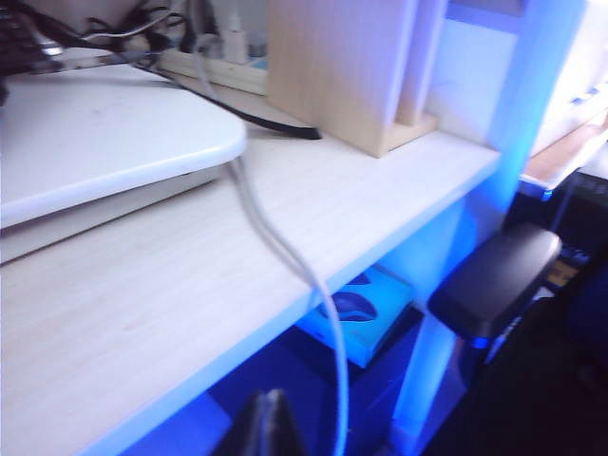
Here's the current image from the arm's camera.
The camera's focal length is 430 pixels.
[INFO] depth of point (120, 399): 238 millimeters
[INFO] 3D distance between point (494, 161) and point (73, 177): 445 millimeters
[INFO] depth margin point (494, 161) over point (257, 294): 213 millimeters
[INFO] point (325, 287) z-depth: 325 millimeters
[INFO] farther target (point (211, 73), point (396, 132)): point (211, 73)
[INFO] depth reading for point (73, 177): 306 millimeters
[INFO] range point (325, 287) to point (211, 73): 453 millimeters
